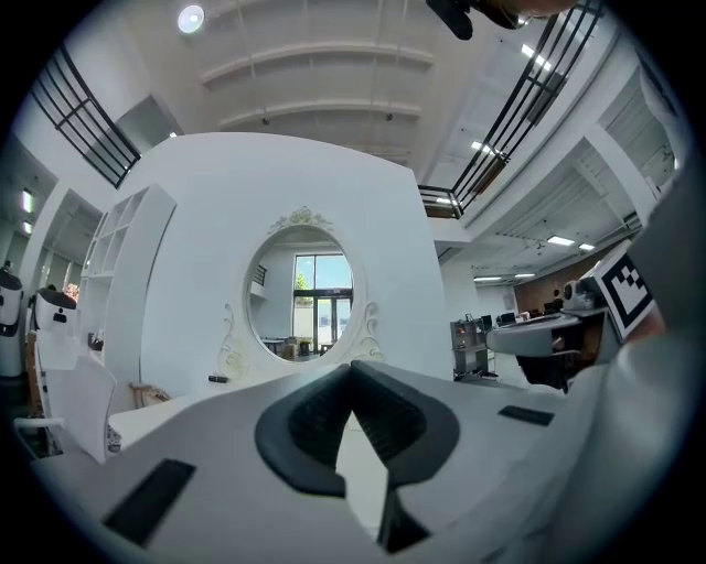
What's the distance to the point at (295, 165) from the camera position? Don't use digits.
Eight hundred ninety-one millimetres.
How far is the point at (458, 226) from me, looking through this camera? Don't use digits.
Two thousand six hundred thirty-nine millimetres.
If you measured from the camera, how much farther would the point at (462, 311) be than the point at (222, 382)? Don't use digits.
Two thousand eight hundred sixty-three millimetres.
